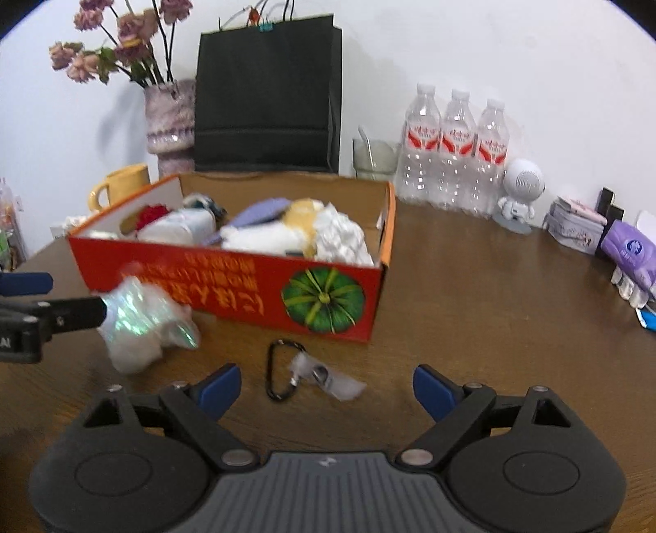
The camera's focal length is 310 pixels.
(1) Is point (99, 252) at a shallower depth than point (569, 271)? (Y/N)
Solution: Y
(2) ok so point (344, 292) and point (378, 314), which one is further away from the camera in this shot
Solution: point (378, 314)
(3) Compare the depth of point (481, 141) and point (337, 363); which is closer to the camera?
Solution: point (337, 363)
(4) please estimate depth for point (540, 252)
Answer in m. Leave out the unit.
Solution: 0.416
